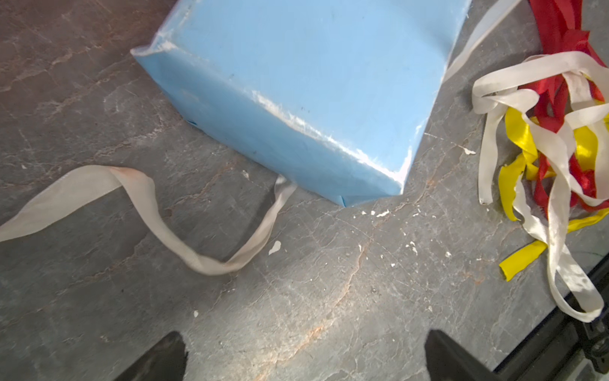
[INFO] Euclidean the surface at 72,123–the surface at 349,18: 17 centimetres
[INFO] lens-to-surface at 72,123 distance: 15 centimetres
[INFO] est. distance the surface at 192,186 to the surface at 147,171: 3 centimetres
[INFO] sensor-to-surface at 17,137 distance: 14 centimetres
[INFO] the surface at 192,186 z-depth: 17 centimetres
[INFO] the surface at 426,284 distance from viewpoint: 22 centimetres
